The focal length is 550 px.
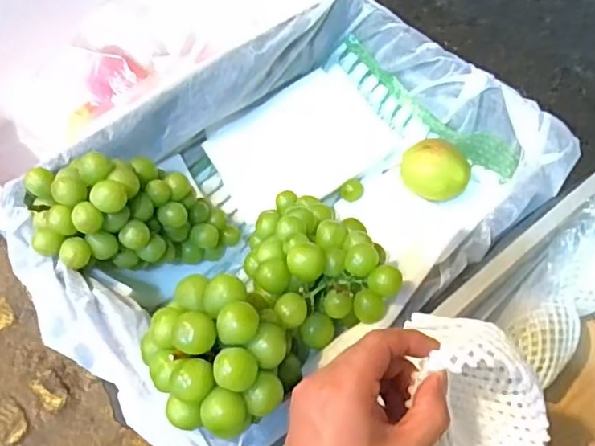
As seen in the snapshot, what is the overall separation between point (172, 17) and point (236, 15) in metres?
0.092

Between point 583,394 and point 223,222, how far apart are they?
42.8cm

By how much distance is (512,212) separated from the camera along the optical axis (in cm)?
53.9

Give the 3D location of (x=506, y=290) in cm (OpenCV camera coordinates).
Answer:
(20.9, 6.8, 55.6)

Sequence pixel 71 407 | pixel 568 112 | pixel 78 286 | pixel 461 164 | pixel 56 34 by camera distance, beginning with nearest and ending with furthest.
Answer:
pixel 78 286, pixel 461 164, pixel 71 407, pixel 56 34, pixel 568 112

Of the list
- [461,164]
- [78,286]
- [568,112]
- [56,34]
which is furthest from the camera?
[568,112]

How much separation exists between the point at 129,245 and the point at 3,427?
14.45 inches

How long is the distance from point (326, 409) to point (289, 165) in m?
0.434

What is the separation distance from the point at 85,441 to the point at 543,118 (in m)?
0.659

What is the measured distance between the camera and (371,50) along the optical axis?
728 millimetres

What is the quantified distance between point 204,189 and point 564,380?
1.520 feet

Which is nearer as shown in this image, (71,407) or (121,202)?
(121,202)

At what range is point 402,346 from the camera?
324 mm

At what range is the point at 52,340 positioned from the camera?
53.4 cm

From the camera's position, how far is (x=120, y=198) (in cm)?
48.4

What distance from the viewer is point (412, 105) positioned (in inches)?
28.47

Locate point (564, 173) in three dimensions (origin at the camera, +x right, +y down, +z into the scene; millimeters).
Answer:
(271, -50, 571)

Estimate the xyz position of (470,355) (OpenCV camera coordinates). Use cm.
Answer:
(10.0, 7.7, 32.1)

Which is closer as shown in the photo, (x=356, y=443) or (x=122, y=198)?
(x=356, y=443)

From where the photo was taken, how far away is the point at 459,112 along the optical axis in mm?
668

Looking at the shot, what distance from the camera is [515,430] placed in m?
0.345

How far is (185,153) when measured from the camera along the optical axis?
664mm
